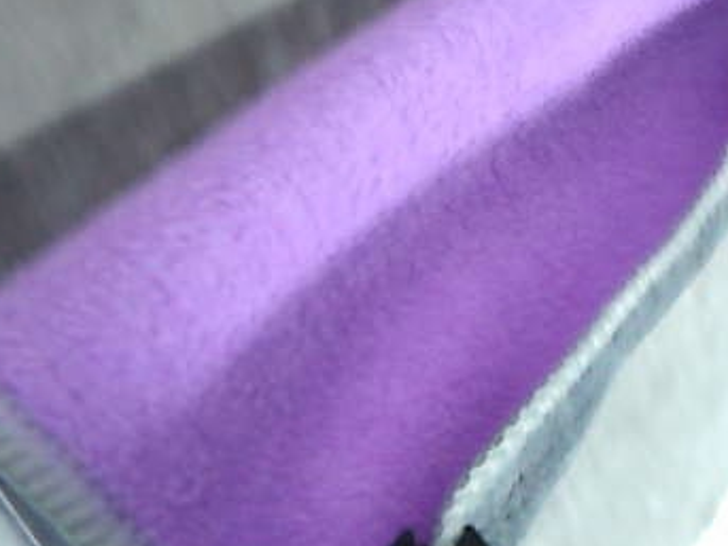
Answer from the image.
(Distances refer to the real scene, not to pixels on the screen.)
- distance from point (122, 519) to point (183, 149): 0.058 metres.
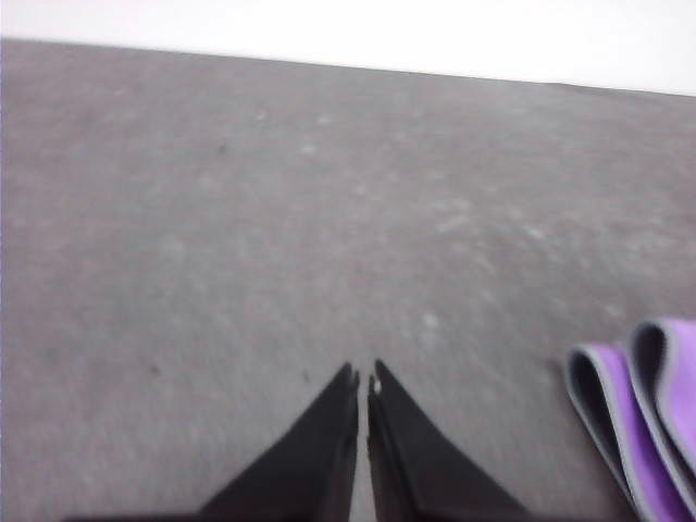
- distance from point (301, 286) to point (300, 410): 0.092 metres.
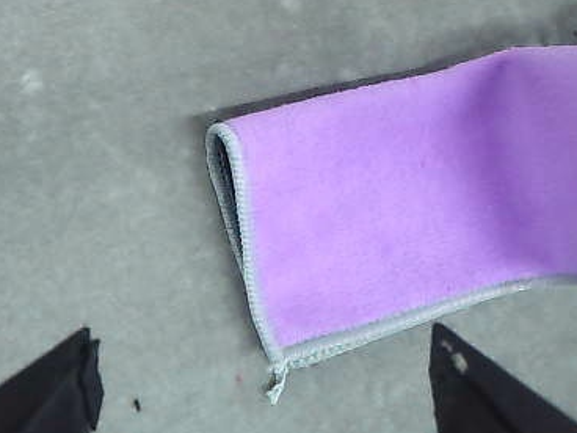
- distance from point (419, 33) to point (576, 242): 0.129 metres.
